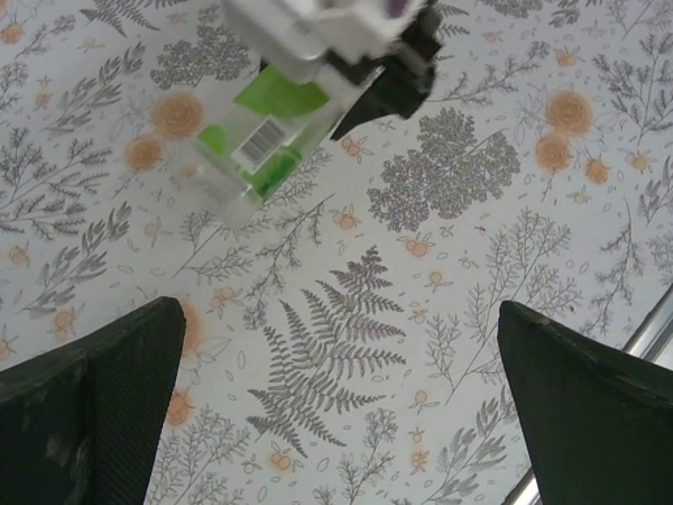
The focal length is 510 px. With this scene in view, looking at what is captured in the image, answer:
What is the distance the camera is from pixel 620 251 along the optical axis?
402 millimetres

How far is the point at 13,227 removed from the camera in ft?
1.27

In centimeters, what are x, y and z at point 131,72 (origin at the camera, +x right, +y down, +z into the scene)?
(-17.2, -15.0, 42.1)

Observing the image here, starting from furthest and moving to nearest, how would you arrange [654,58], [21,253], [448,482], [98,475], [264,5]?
[654,58] → [21,253] → [448,482] → [264,5] → [98,475]

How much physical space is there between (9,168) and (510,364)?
1.352 ft

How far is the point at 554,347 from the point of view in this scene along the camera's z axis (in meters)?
0.11

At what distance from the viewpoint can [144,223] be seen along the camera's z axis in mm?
391

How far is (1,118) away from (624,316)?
1.693ft

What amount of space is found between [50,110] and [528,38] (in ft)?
1.35

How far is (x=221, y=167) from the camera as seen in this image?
0.952 feet

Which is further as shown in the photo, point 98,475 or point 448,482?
point 448,482

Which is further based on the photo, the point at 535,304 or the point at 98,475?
the point at 535,304

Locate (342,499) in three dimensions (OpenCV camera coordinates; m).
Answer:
(0.004, 0.169, 0.351)

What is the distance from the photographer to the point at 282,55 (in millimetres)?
180

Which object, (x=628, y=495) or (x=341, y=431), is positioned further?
(x=341, y=431)

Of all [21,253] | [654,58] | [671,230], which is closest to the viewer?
[21,253]

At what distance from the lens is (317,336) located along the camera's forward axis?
1.236 feet

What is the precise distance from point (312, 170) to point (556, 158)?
201 mm

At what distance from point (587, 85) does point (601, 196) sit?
0.333 ft

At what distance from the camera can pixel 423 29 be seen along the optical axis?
0.23 metres

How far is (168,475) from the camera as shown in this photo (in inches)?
13.78

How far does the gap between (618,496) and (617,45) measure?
18.69 inches

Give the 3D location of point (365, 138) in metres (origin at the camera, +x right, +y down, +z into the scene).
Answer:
(0.024, -0.093, 0.416)
